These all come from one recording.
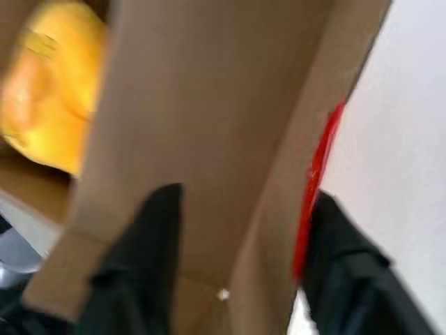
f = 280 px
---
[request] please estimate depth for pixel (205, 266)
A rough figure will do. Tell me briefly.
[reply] Maybe 11 cm.
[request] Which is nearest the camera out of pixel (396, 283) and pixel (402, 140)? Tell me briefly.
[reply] That would be pixel (396, 283).
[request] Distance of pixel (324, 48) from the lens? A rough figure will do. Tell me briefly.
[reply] That's 8 cm.
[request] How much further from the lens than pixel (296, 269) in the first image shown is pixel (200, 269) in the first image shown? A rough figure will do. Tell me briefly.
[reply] 4 cm.
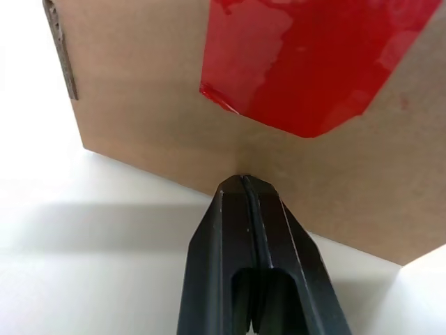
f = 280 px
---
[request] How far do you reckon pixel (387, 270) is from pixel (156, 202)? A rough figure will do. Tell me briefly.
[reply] That's roughly 9 cm.
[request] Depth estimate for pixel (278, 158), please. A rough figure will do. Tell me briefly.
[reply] It's roughly 8 cm from the lens.
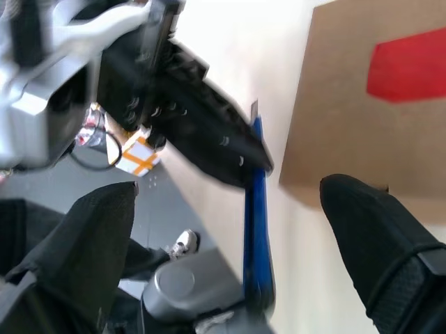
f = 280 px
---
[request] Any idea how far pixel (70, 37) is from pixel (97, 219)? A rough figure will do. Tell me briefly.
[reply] It comes to 8 cm.
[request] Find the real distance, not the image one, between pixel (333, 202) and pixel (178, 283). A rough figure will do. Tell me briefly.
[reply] Roughly 33 cm in a straight line.
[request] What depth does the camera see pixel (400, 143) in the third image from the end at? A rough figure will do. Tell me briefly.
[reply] Around 16 cm.
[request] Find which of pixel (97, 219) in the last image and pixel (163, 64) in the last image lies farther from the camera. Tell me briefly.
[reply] Pixel (163, 64) in the last image.
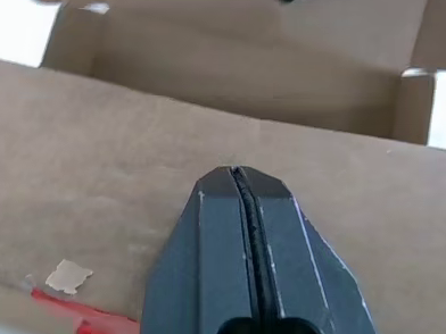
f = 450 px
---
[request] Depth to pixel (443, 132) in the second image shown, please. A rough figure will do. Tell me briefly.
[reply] I'd say 6 cm.
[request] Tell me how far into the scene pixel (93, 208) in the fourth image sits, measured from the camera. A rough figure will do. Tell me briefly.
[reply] It's about 10 cm away.
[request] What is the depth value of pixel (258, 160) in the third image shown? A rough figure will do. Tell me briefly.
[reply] It's about 14 cm away.
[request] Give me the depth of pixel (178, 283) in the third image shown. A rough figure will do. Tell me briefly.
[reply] Roughly 37 cm.
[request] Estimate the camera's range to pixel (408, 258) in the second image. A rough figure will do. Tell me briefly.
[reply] The depth is 10 cm.
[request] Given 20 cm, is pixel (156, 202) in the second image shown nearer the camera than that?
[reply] Yes
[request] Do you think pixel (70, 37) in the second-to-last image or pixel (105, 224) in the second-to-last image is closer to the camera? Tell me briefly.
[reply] Pixel (105, 224) in the second-to-last image is closer.
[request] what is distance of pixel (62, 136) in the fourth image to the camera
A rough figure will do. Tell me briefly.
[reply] It's roughly 11 cm from the lens.
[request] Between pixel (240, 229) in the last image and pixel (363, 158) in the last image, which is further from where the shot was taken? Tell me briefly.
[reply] Pixel (363, 158) in the last image is more distant.
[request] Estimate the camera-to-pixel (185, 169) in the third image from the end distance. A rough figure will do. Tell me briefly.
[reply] It's 10 cm away.
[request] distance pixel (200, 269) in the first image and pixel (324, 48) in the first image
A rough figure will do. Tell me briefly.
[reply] The distance is about 9 cm.
